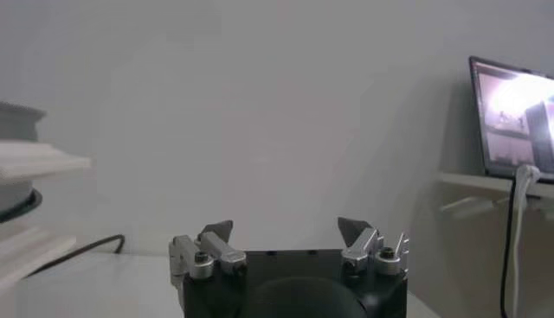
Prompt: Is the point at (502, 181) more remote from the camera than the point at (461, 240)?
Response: no

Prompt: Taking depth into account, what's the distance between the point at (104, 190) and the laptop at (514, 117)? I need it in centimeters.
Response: 86.4 centimetres

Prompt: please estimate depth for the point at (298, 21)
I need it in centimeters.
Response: 57.6 centimetres

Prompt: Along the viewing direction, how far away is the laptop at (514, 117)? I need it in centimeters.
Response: 63.6 centimetres

